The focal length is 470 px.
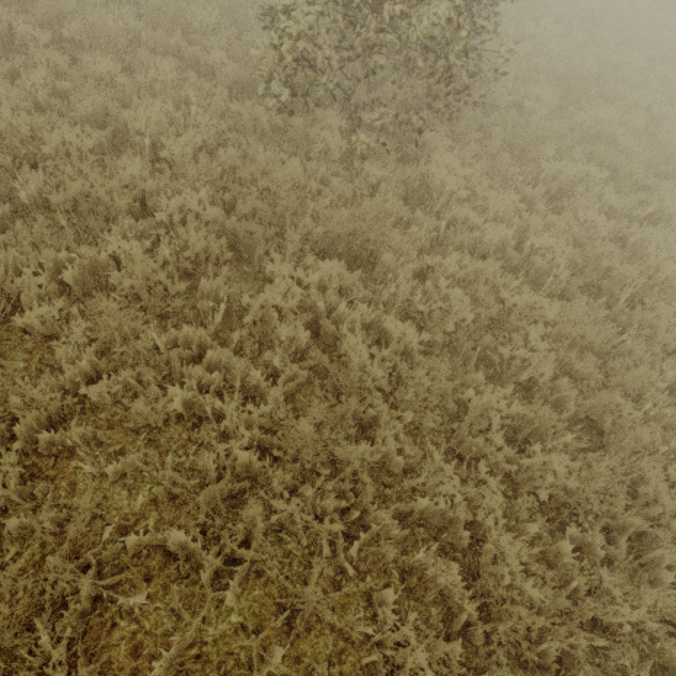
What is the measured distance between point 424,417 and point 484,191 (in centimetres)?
375

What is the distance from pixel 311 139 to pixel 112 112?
2.58 m

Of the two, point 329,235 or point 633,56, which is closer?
point 329,235

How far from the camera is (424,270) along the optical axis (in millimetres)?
5644

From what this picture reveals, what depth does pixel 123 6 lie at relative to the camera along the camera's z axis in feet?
24.7

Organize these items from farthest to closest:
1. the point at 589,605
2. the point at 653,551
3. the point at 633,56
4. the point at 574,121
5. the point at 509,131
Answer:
the point at 633,56, the point at 574,121, the point at 509,131, the point at 653,551, the point at 589,605

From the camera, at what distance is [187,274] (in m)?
5.00

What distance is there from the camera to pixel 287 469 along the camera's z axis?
395 centimetres

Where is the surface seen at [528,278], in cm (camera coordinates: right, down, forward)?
(250, -78, 622)

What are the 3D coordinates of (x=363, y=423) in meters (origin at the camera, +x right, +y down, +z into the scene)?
(0.23, 0.80, 4.38)

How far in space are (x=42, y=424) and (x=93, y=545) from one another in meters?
1.06

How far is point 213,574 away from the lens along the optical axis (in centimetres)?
342

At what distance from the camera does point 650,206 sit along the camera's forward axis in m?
7.45

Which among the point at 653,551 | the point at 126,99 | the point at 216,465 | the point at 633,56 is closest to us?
the point at 216,465

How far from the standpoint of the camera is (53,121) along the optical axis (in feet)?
16.9

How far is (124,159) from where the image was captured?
5303mm

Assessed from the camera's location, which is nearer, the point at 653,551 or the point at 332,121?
the point at 653,551

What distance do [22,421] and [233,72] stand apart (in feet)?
19.5

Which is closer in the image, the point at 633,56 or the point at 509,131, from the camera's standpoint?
the point at 509,131

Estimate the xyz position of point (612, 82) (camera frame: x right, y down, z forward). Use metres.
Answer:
(5.38, -5.02, 9.30)

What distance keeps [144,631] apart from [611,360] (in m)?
5.22

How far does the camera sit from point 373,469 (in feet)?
13.7

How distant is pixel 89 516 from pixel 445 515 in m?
2.75
